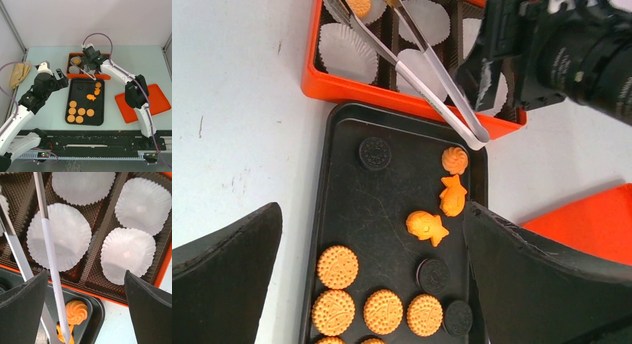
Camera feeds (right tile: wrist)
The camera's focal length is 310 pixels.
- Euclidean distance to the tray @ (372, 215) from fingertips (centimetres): 24.3
